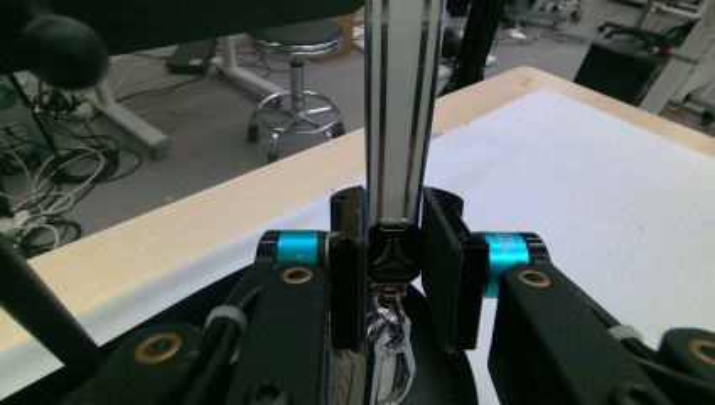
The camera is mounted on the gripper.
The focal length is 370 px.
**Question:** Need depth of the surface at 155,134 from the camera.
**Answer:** Approx. 1.416m.

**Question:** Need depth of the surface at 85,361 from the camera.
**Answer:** Approx. 0.152m.

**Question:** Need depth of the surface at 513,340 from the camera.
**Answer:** Approx. 0.062m.

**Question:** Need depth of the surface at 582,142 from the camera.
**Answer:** Approx. 0.424m.

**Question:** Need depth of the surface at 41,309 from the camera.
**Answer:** Approx. 0.123m.

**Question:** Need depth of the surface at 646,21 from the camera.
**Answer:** Approx. 3.421m.

